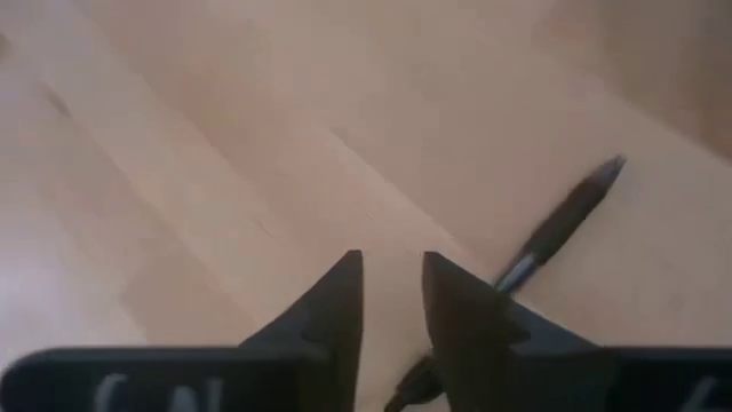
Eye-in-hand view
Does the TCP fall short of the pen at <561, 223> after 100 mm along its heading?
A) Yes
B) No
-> B) No
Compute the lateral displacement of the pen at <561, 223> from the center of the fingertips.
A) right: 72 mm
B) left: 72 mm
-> A) right: 72 mm
